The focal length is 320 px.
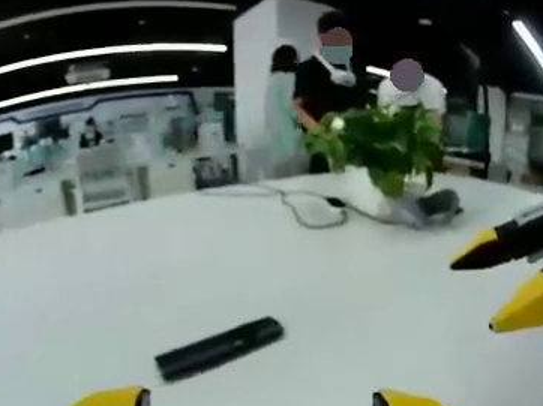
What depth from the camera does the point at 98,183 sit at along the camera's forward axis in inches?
93.45

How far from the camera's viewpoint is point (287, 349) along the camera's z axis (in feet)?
1.051

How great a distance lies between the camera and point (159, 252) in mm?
601

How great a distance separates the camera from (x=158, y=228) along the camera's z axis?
0.745 meters

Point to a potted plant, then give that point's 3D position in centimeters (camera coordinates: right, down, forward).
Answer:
(383,153), at (25.3, -11.6, 68.9)

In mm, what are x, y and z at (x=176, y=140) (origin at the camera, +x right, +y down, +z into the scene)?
(-1080, -734, 3488)

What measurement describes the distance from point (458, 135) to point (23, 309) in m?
2.120

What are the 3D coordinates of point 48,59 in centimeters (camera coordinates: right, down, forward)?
(-302.3, -208.4, 327.1)

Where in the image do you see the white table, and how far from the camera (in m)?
[69, 297], 0.421 m

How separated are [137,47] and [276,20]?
6.991 ft

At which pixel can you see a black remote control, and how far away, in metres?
(219,349), 0.309 metres

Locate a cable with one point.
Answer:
(302, 208)

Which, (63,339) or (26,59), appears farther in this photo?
(26,59)

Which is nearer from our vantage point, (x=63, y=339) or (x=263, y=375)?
(x=263, y=375)

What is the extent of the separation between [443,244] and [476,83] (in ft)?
5.563

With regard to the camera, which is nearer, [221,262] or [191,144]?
[221,262]

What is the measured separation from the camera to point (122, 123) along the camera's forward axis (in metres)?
4.038

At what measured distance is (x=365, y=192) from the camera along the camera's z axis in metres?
0.794

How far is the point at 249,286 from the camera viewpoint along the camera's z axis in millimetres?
460

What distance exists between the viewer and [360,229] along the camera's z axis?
2.288 feet

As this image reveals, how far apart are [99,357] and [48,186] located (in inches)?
98.82
